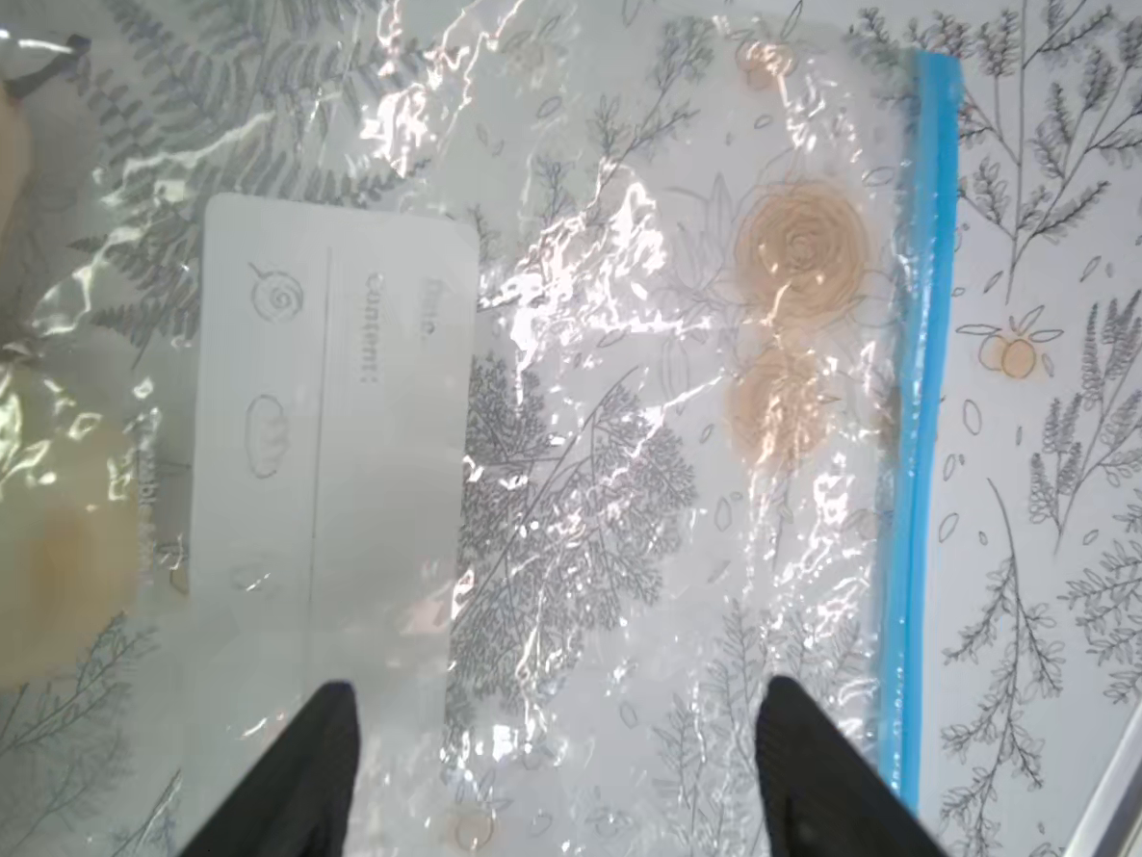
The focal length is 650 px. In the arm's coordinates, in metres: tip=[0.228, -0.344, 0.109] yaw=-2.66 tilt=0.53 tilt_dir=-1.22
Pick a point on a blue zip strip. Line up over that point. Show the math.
Blue zip strip: pixel (939, 75)
Spot straight below the gripper: (525, 553)
Offset right in the image ≈ 0.119 m
Offset up in the image ≈ 0.126 m
Image right, in the arm's axes = (cos(yaw), sin(yaw)) = (cos(-2.66), sin(-2.66)) = (-0.886, -0.463)
Image up, in the arm's axes = (-sin(yaw), cos(yaw)) = (0.463, -0.886)
Move = offset right · image right + offset up · image up = 0.119 · (-0.886, -0.463) + 0.126 · (0.463, -0.886) = (-0.047, -0.167) m
New position = tip + move = (0.228, -0.344) + (-0.047, -0.167) = (0.181, -0.511) m
Length of the move = √((-0.047)² + (-0.167)²) = 0.173 m
Lined up before the move (within 0.02 m)? 0.173 ≥ 0.02, so no
